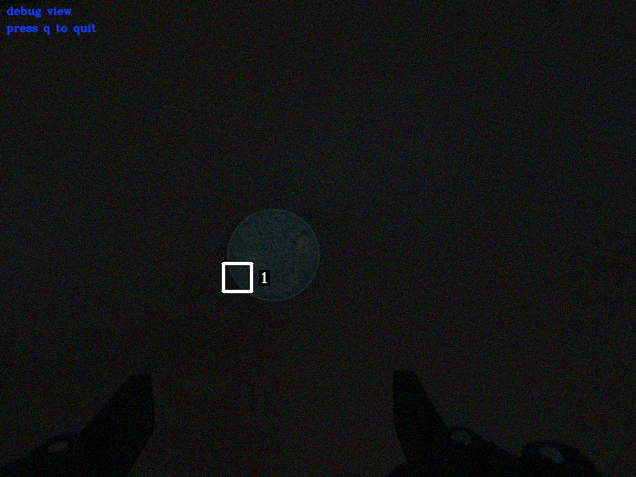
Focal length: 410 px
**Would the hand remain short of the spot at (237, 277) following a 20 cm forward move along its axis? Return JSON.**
{"answer": true}

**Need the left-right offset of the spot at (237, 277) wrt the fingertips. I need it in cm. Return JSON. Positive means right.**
{"right_cm": -7.8}

